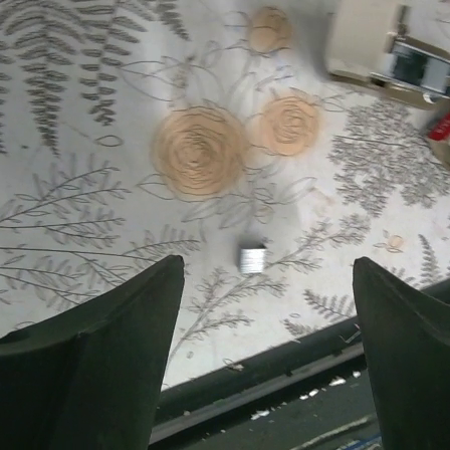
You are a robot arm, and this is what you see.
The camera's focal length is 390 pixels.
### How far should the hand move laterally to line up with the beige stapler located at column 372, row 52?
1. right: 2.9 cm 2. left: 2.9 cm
1

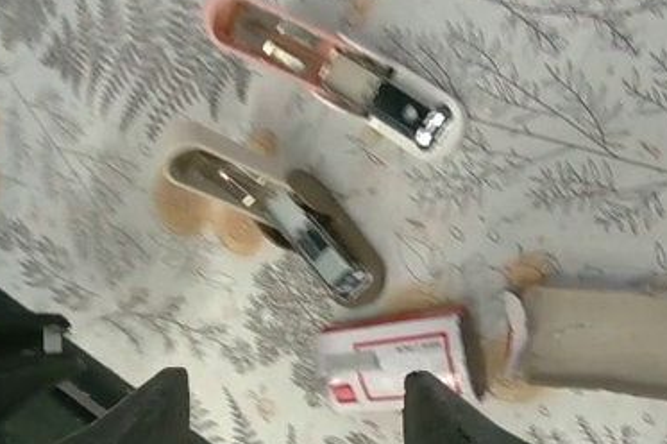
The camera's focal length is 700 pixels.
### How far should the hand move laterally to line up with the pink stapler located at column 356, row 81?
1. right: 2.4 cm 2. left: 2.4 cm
1

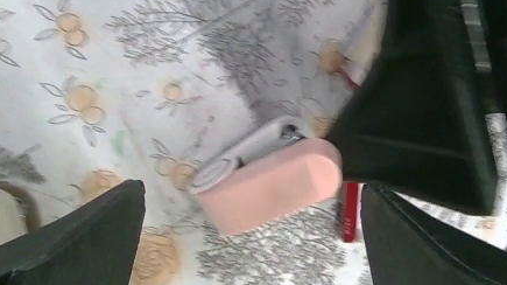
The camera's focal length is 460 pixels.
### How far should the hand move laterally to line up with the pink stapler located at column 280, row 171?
right: 1.2 cm

